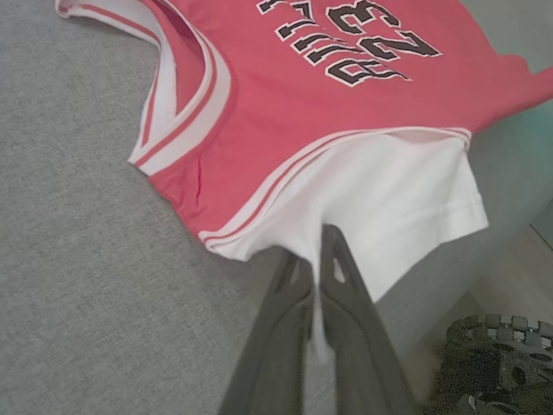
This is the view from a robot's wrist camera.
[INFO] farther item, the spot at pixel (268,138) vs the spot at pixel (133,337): the spot at pixel (268,138)
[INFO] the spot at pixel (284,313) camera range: 7.3 centimetres
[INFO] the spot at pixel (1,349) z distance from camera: 16.4 centimetres
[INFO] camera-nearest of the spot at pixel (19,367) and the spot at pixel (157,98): the spot at pixel (19,367)
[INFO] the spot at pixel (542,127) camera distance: 38.5 centimetres
